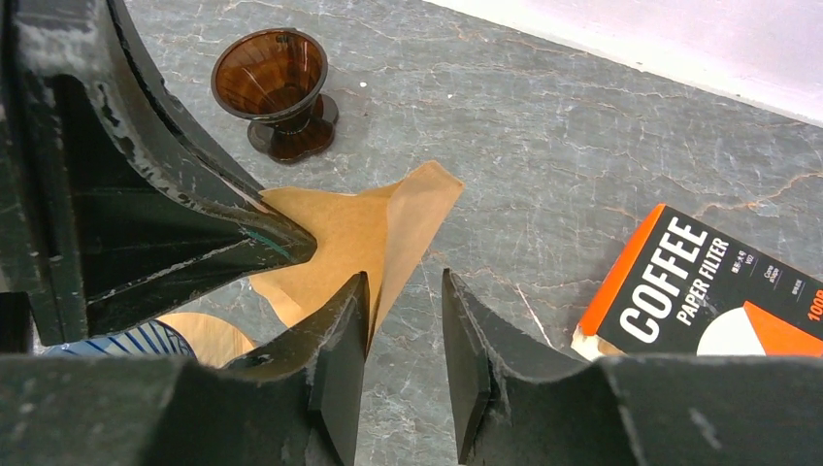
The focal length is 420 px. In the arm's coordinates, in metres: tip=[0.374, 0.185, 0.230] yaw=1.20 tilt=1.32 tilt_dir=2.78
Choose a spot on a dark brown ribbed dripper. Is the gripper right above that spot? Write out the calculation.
Dark brown ribbed dripper: at (270, 72)
Where the gripper would land: (416, 364)
Gap right in the image ≈ -0.144 m
Gap up in the image ≈ 0.273 m
Image right, in the arm's axes = (cos(yaw), sin(yaw)) = (cos(1.20), sin(1.20)) = (0.362, 0.932)
Image up, in the arm's axes = (-sin(yaw), cos(yaw)) = (-0.932, 0.362)
Move = gap right × image right + gap up × image up = -0.144 × (0.362, 0.932) + 0.273 × (-0.932, 0.362) = (-0.307, -0.035) m
Target = tip + move = (0.374, 0.185) + (-0.307, -0.035) = (0.067, 0.150) m
Distance to move = √((-0.307)² + (-0.035)²) = 0.309 m
Lined up (within 0.02 m)? 0.309 ≥ 0.02, so no
